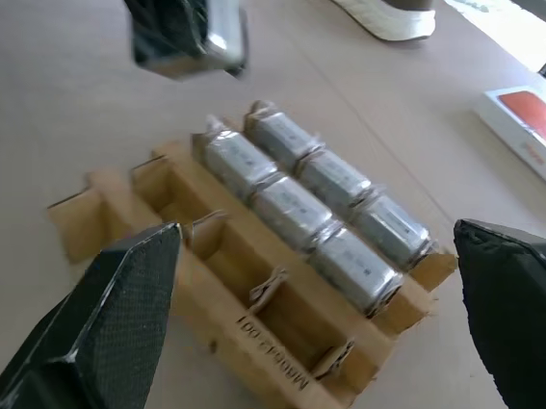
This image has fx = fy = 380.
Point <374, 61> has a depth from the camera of forty-four centimetres.
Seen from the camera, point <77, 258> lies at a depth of twenty-one centimetres.
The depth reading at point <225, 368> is twenty centimetres.
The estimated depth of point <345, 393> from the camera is nineteen centimetres.
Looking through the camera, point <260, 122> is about twenty-six centimetres away.
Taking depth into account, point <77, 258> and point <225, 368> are ten centimetres apart.
